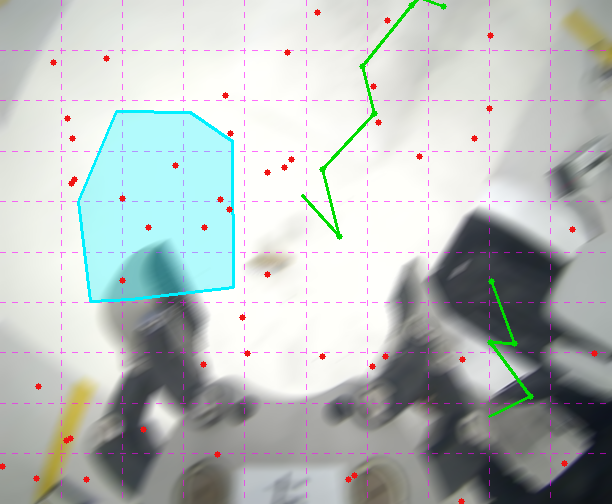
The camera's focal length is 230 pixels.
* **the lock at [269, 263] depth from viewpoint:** 258mm
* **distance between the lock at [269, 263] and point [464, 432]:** 215mm
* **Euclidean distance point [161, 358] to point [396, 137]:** 315mm
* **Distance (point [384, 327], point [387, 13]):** 394mm
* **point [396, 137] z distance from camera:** 275mm
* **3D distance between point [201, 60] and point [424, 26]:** 277mm
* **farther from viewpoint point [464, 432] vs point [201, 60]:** point [201, 60]
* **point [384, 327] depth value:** 303mm
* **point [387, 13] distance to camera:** 256mm
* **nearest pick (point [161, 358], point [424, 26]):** point [161, 358]
